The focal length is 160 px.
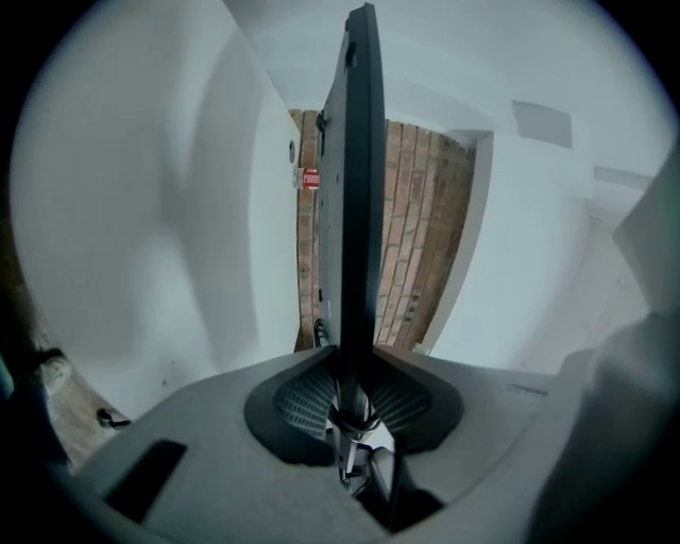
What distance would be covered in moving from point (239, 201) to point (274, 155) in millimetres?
195

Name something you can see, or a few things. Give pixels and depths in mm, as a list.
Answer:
- keyboard (355, 192): 69 mm

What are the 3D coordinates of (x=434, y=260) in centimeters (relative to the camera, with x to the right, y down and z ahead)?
(45.3, -4.9, 73.7)

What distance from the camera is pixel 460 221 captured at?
661 mm

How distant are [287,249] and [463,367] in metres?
0.55

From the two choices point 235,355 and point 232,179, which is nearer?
point 232,179

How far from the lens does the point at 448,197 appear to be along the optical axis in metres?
0.61

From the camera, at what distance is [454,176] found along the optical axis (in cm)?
57.7

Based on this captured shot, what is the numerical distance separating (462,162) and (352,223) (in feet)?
2.83

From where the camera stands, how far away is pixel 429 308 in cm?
85.7

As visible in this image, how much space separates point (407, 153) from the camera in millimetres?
540

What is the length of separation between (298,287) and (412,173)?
2.343ft

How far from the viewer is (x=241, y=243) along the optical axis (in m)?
0.24

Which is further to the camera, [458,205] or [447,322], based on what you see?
[447,322]

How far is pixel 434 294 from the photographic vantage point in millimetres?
820

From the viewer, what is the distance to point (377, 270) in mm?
78

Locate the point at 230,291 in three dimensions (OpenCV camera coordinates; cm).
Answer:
(-17.1, 3.2, 21.3)

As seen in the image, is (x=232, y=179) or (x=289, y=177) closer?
(x=232, y=179)
